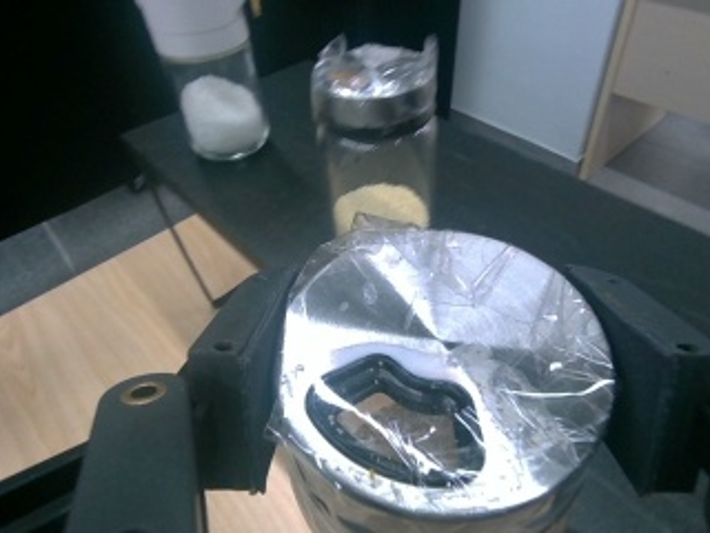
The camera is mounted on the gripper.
Prompt: I need the actual distance from point 522,387 to point 478,78, not the on-screen one. Report lengths in meters. Leave out the unit.
Response: 1.919

Prompt: Is point 478,78 nearer the camera than point 522,387, or is it the reverse?
Response: point 522,387

Prompt: I want to know how far point 553,56 is from the camera. Report lengths in meters. Leave out the unit.
Response: 1.502

Prompt: In the actual world, point 520,145 is how far from point 553,56? Report lengths in meters. Leave out the unit.
Response: 0.368

Prompt: How far into the scene is point 520,145, counting from the camera? Report lengths in meters. Leave out the unit.
Response: 1.803

Prompt: From the camera's point of view, is point 420,238 more than 0.17 m away? Answer yes or no.
Response: no

Prompt: Quick one: depth of point 553,505? Report lengths in meters. Leave out the unit.
Response: 0.065

